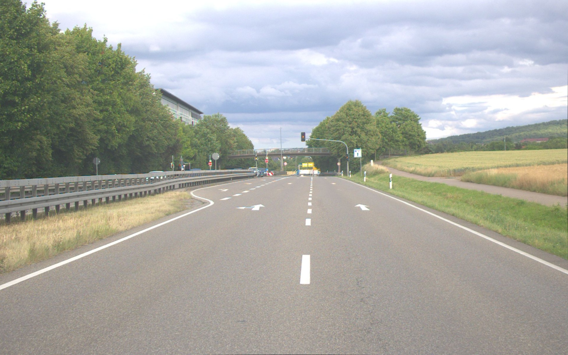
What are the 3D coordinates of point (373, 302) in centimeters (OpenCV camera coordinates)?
(100, 140, 1108)

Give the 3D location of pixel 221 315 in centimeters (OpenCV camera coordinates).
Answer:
(-60, 139, 1004)

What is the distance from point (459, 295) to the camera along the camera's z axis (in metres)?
11.6

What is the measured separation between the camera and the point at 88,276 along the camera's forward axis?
44.0ft

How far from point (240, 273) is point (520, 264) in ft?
14.4

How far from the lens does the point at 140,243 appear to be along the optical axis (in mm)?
18872

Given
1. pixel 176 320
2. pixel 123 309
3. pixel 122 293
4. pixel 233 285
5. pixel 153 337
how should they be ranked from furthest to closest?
pixel 233 285
pixel 122 293
pixel 123 309
pixel 176 320
pixel 153 337

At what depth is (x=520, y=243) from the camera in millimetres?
19015

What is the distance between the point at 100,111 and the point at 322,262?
65599mm

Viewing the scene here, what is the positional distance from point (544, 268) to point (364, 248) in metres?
4.05

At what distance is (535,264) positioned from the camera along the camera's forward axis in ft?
49.8

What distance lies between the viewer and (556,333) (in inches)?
356

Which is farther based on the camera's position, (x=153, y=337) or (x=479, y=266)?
(x=479, y=266)

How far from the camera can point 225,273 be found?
542 inches

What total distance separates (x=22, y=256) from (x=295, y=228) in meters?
8.32

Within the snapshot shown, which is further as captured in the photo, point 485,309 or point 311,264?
point 311,264

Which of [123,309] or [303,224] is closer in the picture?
[123,309]

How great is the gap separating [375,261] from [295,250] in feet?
7.50

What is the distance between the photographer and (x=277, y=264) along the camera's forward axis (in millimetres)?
15124

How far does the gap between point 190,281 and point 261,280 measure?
0.92 m

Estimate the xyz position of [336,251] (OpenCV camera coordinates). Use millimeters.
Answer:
(937, 1318, 17433)

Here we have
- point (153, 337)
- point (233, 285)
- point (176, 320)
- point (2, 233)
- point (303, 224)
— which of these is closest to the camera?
point (153, 337)

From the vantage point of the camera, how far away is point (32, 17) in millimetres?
58910
